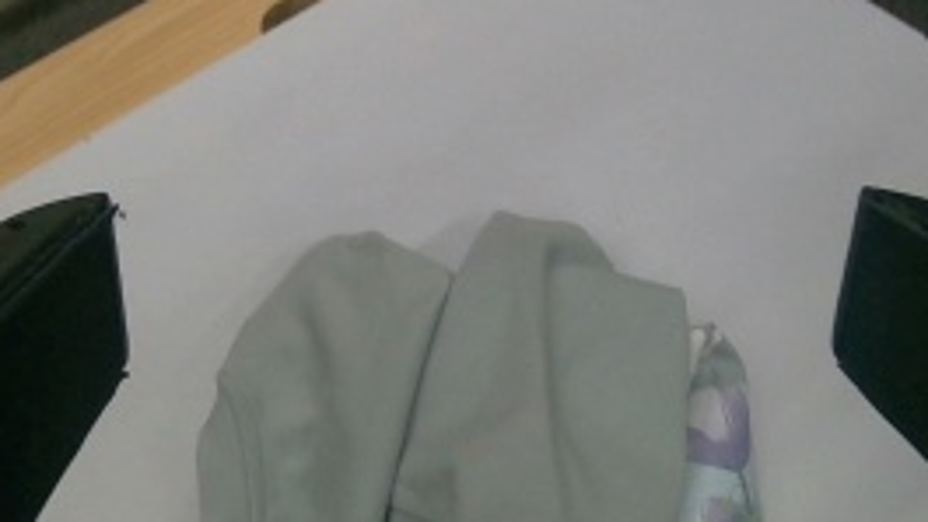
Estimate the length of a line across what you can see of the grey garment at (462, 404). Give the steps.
Real span ≈ 16.8 cm
Endpoints: (218, 404), (684, 404)
Apparent span = 684 - 218 = 466 px
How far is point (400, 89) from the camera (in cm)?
41.2
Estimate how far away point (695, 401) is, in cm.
27.6
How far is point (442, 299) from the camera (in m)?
0.28
